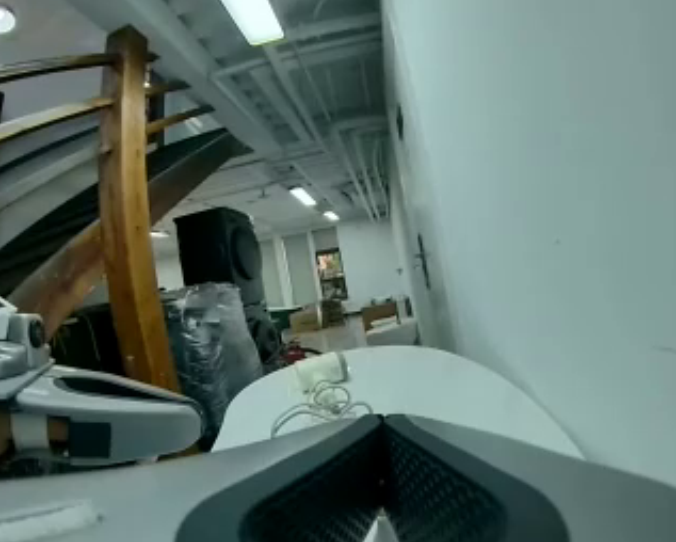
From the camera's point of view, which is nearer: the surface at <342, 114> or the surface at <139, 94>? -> The surface at <139, 94>
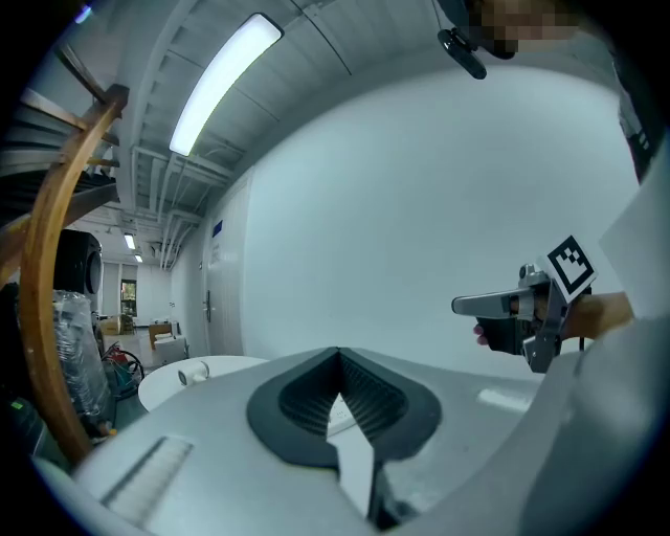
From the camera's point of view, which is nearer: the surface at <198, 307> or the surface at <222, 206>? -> The surface at <222, 206>
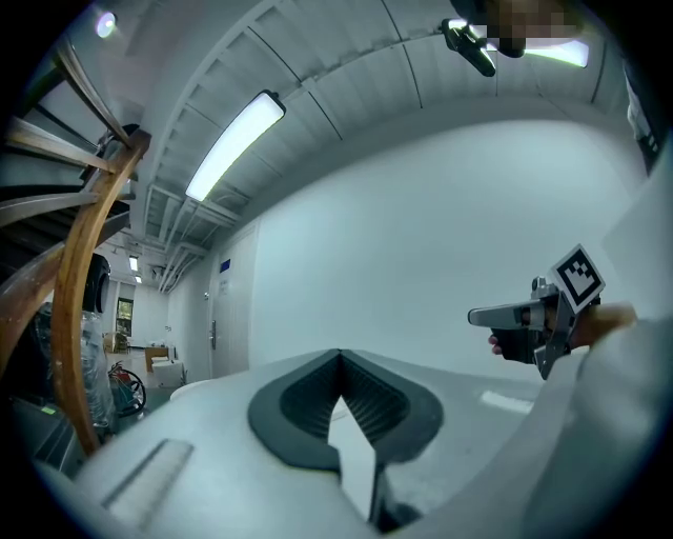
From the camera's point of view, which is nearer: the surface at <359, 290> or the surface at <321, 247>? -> The surface at <359, 290>
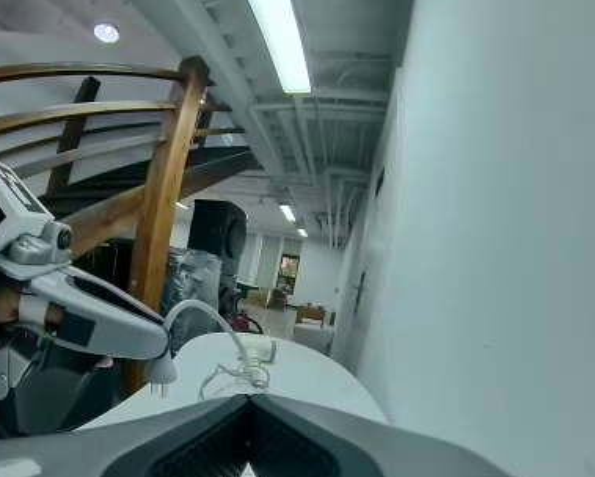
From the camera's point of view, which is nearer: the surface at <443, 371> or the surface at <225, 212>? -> The surface at <443, 371>
